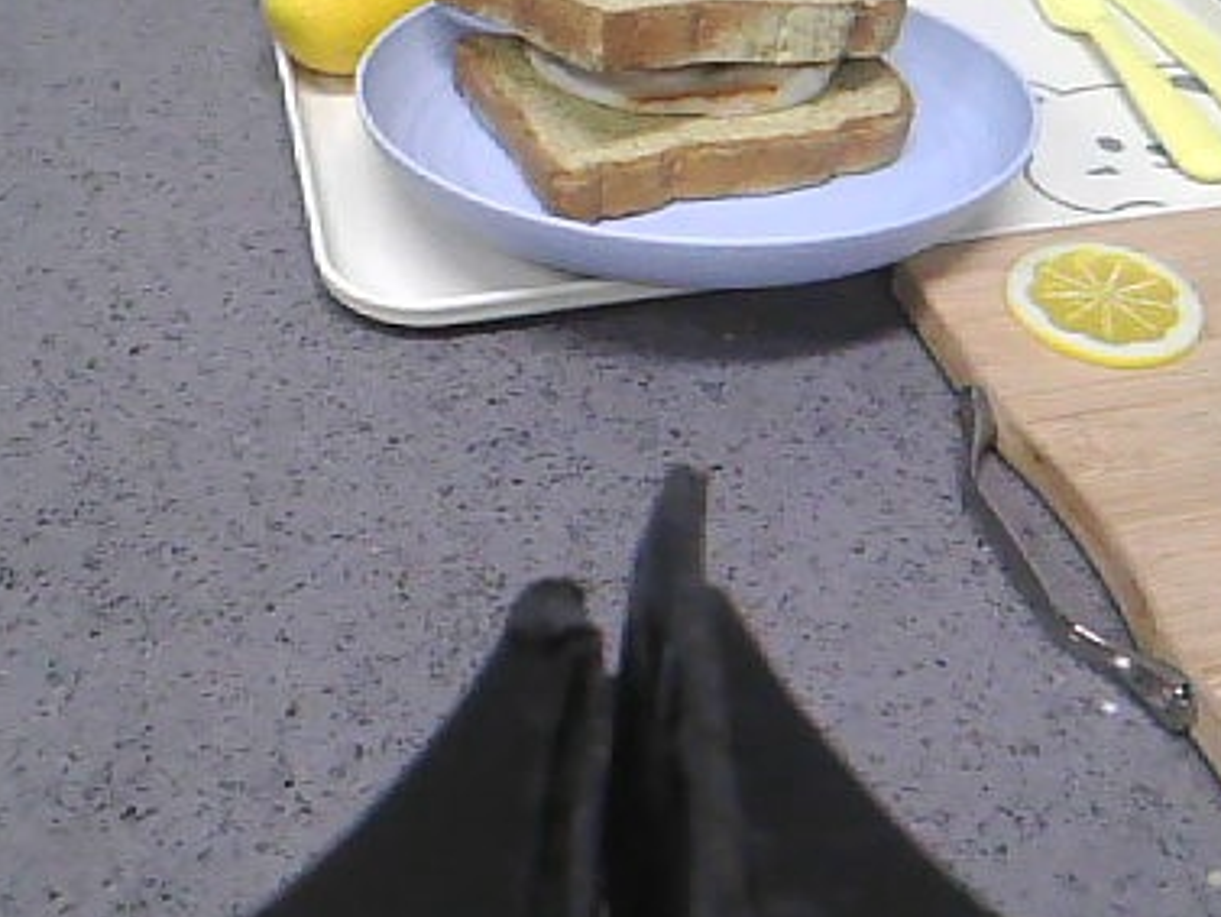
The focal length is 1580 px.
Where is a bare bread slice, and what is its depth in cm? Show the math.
Position in the image: (597, 163)
Endpoints: (488, 124), (899, 151)
Span in pixels = sqrt((899 - 488)^2 + (151 - 124)^2) = 412 px
Physical span ≈ 13.6 cm
Depth = focal length * physical span / span in pixels = 1580 * 13.6 / 412 = 52.2 cm
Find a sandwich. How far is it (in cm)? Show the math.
Position in the image: (649, 76)
Endpoints: (462, 88), (893, 68)
Span in pixels = sqrt((893 - 462)^2 + (88 - 68)^2) = 431 px
Physical span ≈ 15.0 cm
Depth = focal length * physical span / span in pixels = 1580 * 15.0 / 431 = 55.0 cm
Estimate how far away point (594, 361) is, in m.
0.476
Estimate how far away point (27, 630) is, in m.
0.386
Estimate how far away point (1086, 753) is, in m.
0.370
